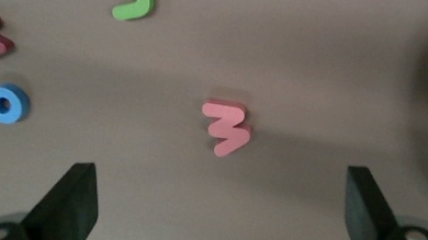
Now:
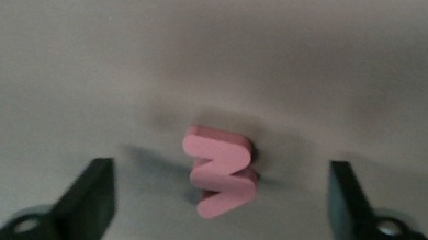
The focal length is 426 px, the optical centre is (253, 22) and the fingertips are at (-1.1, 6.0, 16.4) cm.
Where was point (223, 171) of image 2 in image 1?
[228, 125]
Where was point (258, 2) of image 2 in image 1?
[241, 20]
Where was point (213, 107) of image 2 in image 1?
[220, 85]
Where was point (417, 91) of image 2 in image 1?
[344, 67]
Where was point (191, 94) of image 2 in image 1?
[206, 78]
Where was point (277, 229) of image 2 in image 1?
[266, 162]
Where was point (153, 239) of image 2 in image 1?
[188, 174]
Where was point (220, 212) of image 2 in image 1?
[228, 151]
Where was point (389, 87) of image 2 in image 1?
[326, 66]
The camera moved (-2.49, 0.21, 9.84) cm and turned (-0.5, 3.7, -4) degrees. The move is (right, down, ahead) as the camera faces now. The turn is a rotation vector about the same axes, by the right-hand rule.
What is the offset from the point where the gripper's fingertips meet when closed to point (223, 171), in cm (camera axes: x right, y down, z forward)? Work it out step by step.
Match in image 1: (228, 125)
Lens distortion: small
Without the rotation = (228, 125) rotated by (0.5, -3.7, 4) degrees = (193, 119)
Parallax in y = 119 − 171 = -52 px
Pixels from centre = 119 − 22 = 97 px
Depth = (focal length × move down − pixels from centre × move ahead) ÷ parallax = (426 × 0.21 − 97 × 9.84) ÷ (-52) = (89.46 − 954.48) ÷ (-52) = -865.02 ÷ (-52) = 16.6 cm
Right of the camera = (x − centre x) × depth ÷ focal length = (223 − 253) × 16.6 ÷ 426 = -1.2 cm
Down from the camera = (y − centre y) × depth ÷ focal length = (171 − 22) × 16.6 ÷ 426 = 5.8 cm
From the fingertips = (right, down, depth) − fingertips = (-1.2, 5.8, 16.6) − (-1.1, 6.0, 16.4) = (-0.1, -0.2, 0.2) cm
If I closed now, would that point be between the fingertips? yes
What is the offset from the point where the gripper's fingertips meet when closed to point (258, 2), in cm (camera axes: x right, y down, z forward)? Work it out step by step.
Match in image 1: (241, 20)
Lens distortion: small
Without the rotation = (241, 20) rotated by (0.5, -3.7, 4) degrees = (214, 14)
Parallax in x = 214 − 258 = -44 px
Pixels from centre = 214 − 253 = -39 px
Depth = (focal length × move right − pixels from centre × move ahead) ÷ parallax = (426 × (-2.49) − (-39) × 9.84) ÷ (-44) = (-1060.74 − (-383.76)) ÷ (-44) = -676.98 ÷ (-44) = 15.4 cm
Right of the camera = (x − centre x) × depth ÷ focal length = (258 − 253) × 15.4 ÷ 426 = 0.2 cm
Down from the camera = (y − centre y) × depth ÷ focal length = (2 − 22) × 15.4 ÷ 426 = -0.7 cm
From the fingertips = (right, down, depth) − fingertips = (0.2, -0.7, 15.4) − (-1.1, 6.0, 16.4) = (1.3, -6.7, -1.0) cm
If I closed now, would that point be between the fingertips? no
